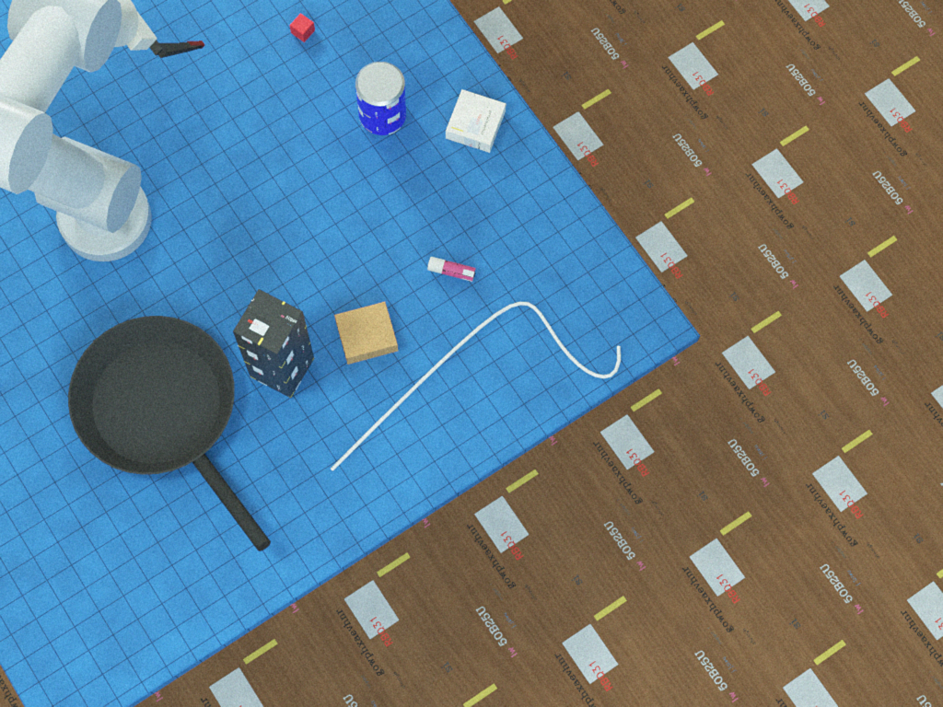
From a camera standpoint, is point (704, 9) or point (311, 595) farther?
point (704, 9)

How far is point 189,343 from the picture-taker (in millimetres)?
2421

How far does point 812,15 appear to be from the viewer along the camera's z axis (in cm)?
360.8

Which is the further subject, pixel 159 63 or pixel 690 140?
pixel 690 140

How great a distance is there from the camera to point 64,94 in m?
2.56

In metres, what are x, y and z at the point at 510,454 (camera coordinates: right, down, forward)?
(0.057, 0.147, 2.390)

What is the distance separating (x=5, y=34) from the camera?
101.98 inches

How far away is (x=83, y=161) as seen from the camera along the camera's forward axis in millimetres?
2228

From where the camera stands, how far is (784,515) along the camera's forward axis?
10.683 ft

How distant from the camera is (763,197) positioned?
3.47 m

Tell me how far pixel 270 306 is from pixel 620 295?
553mm

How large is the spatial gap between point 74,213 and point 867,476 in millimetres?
1716

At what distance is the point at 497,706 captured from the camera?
10.274 ft

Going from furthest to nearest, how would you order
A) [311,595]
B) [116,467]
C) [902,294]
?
[902,294] → [311,595] → [116,467]

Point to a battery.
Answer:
(451, 269)

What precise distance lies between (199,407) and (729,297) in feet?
4.53

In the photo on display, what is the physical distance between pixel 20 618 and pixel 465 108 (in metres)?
1.00

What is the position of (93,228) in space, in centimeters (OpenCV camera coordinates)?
(-56.0, -18.5, 242.4)
